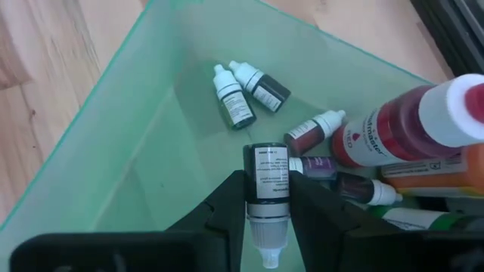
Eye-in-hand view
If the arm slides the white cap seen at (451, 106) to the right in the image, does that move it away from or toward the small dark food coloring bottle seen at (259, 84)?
Away from.
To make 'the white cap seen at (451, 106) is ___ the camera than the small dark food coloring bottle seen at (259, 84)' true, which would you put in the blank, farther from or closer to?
Closer to.
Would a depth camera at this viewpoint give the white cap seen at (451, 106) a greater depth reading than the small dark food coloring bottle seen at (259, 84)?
No.
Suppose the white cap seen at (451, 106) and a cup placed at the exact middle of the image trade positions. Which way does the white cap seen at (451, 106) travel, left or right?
Left.
